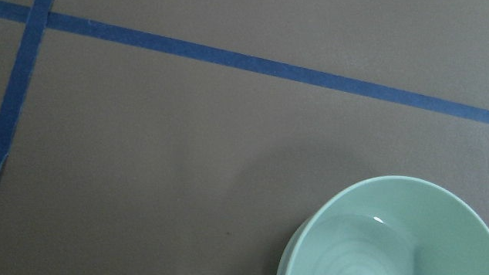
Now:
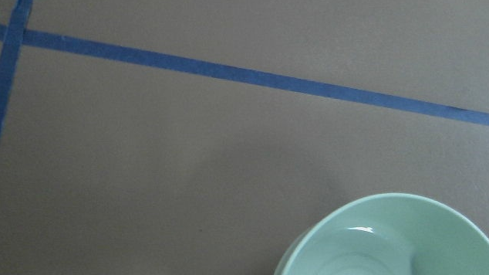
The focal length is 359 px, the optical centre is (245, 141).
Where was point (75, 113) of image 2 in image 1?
[99, 101]
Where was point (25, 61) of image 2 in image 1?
[49, 45]
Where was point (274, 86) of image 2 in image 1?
[308, 82]
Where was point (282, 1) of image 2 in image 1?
out of view
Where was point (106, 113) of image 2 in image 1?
[131, 103]
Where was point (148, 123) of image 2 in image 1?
[175, 115]
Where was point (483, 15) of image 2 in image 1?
out of view
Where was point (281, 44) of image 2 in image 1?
[316, 38]
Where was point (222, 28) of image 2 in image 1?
[255, 20]
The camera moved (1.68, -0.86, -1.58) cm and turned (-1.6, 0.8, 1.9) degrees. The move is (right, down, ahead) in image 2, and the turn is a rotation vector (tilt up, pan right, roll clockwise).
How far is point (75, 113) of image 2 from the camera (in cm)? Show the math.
Same point in image 1: (99, 101)
Lens distortion: small
With the camera's turn undone = (99, 101) rotated by (1.6, -0.8, -1.9) degrees = (91, 96)
Disparity in y = 96 - 113 = -17 px
Pixels from centre = 96 - 141 = -45 px
Depth = (focal length × move down - pixels from centre × move ahead) / disparity = (359 × (-0.86) - (-45) × (-1.58)) / (-17) = (-308.74 - 71.1) / (-17) = -379.84 / (-17) = 22.3 cm
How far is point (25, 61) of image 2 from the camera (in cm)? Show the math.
Same point in image 1: (49, 45)
Lens distortion: small
With the camera's turn undone = (49, 45) rotated by (1.6, -0.8, -1.9) degrees = (38, 40)
Disparity in y = 40 - 61 = -21 px
Pixels from centre = 40 - 141 = -101 px
Depth = (focal length × move down - pixels from centre × move ahead) / disparity = (359 × (-0.86) - (-101) × (-1.58)) / (-21) = (-308.74 - 159.58) / (-21) = -468.32 / (-21) = 22.3 cm
